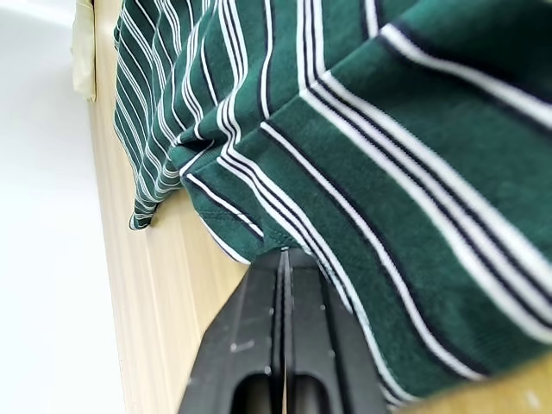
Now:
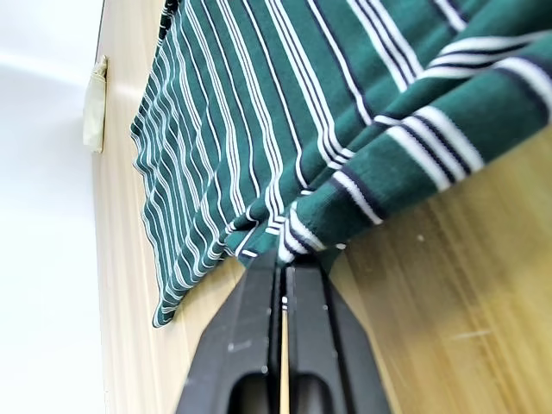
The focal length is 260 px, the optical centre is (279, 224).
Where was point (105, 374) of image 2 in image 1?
[102, 349]
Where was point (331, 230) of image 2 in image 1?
moved
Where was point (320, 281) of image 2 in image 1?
on the gripper
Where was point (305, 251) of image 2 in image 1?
moved
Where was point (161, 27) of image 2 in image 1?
out of view
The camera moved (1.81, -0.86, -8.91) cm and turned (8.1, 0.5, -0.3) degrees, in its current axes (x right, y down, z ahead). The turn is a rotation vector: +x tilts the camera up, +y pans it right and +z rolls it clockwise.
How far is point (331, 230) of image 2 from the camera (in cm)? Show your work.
Same point in image 1: it moved, so can't triangulate
Depth by eye: about 7.6 cm
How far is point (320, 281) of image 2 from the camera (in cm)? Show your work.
Same point in image 1: it moves with the camera, so can't triangulate
Depth by eye: about 7.2 cm
